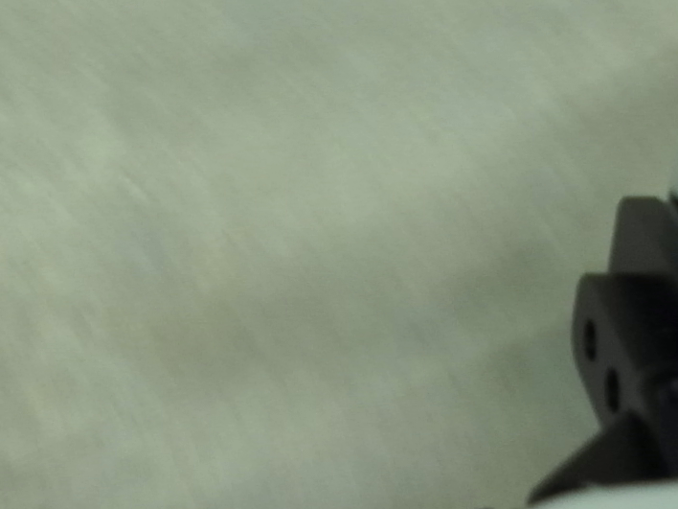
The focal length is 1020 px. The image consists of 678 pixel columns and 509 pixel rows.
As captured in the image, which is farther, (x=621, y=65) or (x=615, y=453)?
(x=621, y=65)

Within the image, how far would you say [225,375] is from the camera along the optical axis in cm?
27.7

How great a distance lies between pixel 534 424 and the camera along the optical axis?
286 millimetres

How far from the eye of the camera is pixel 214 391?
0.919 ft

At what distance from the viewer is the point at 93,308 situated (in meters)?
0.266

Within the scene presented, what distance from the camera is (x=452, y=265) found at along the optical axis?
10.20 inches

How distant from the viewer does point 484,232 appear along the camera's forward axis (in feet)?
0.836

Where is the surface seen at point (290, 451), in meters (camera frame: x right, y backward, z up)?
(-0.014, -0.291, -0.056)

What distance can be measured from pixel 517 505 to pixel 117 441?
11.7 cm

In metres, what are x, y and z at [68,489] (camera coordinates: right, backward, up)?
(-0.079, -0.298, -0.068)

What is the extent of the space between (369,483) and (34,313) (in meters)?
0.106

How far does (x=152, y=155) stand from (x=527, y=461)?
0.137 meters

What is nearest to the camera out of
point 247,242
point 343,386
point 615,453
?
point 615,453

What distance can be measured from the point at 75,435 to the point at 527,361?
12.7cm

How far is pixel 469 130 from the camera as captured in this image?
9.47 inches

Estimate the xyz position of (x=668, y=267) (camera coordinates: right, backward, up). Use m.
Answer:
(0.044, -0.138, -0.002)

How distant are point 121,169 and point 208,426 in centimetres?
8.1

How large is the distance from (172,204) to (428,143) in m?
0.064

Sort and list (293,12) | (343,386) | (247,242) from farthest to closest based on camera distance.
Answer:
1. (343,386)
2. (247,242)
3. (293,12)

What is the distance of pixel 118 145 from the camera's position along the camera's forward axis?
242 mm

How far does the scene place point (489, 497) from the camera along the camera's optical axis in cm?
30.0

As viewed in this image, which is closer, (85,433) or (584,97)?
(584,97)
